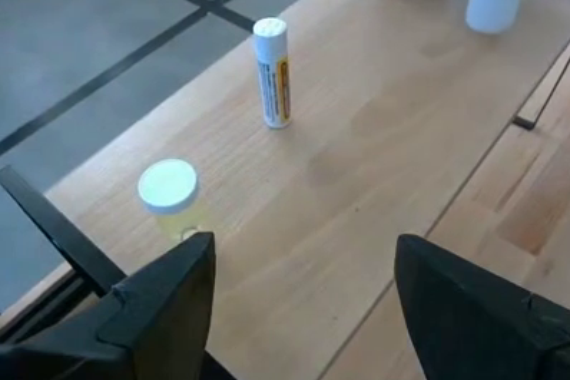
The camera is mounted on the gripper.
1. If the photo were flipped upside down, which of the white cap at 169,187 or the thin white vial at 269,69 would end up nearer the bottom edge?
the thin white vial
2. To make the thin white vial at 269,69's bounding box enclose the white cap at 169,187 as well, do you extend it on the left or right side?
left
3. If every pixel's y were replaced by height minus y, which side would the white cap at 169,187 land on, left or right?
left
